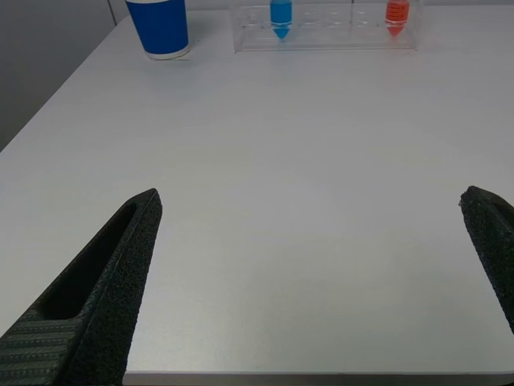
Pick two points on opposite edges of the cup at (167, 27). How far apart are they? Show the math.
Physical size ≈ 6.3 cm
Edges: (136, 30), (187, 26)
Size in pixels = √((187 − 136)² + (30 − 26)²) = 51 px
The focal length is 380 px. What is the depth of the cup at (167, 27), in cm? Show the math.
Depth = focal length × physical size / size in pixels = 380 × 6.3 / 51 = 46.9 cm
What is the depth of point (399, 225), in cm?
29.0
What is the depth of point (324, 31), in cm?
50.0
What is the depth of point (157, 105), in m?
0.422
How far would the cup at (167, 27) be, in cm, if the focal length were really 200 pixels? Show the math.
Depth = focal length × physical size / size in pixels = 200 × 6.3 / 51 = 24.7 cm
